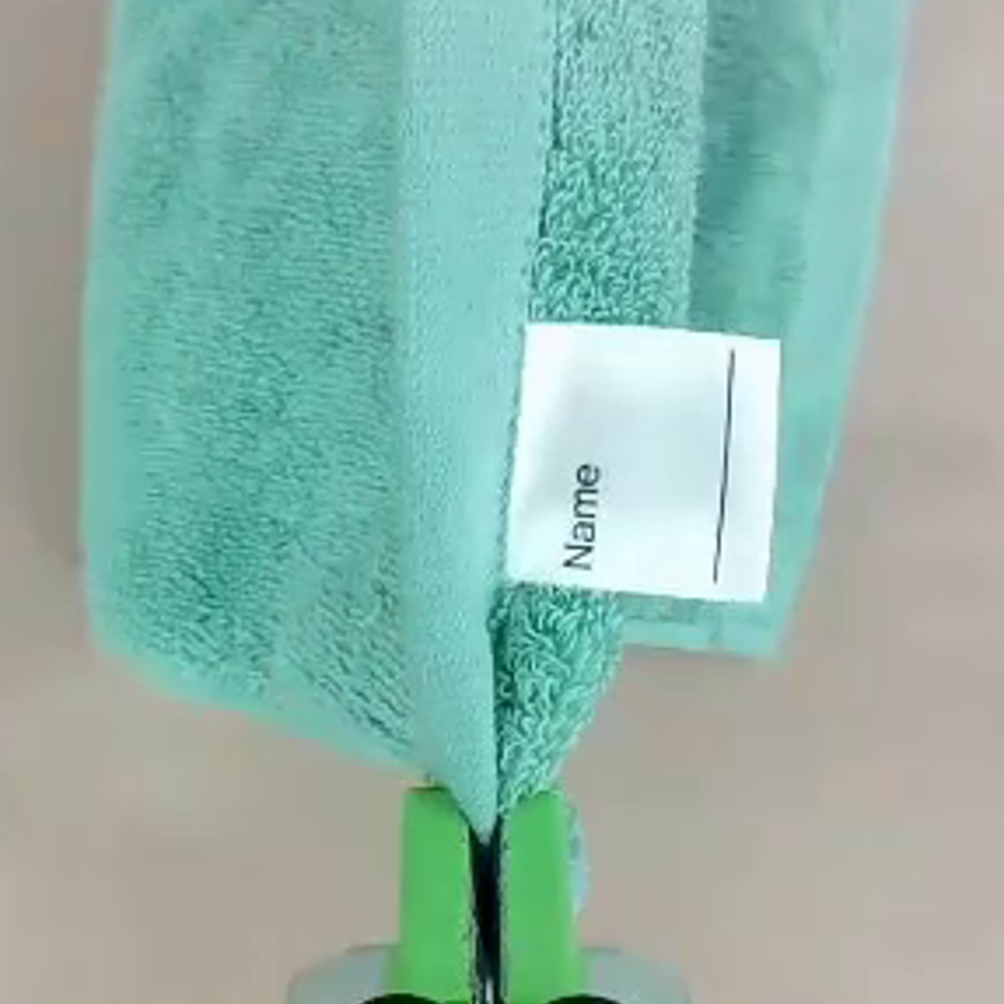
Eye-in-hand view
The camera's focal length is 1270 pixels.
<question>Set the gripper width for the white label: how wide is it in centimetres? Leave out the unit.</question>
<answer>2.9</answer>
